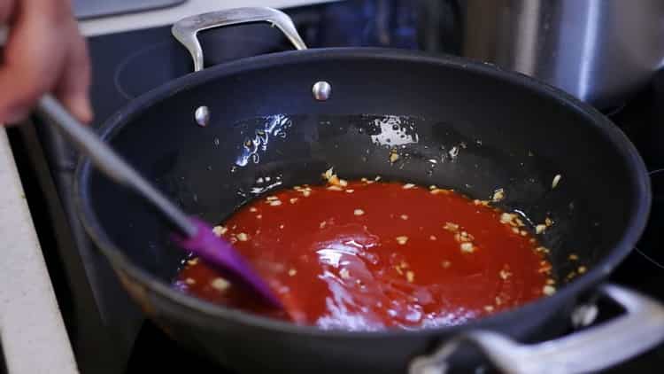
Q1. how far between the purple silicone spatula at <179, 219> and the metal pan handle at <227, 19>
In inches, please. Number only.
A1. 8.8

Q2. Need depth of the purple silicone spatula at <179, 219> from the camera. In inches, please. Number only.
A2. 25.0

